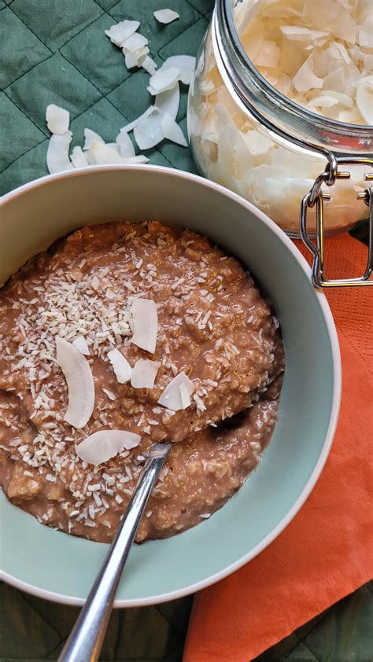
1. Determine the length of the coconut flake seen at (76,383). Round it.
I'd guess 0.03 metres.
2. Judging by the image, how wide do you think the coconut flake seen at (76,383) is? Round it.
I'd put it at 0.01 metres.
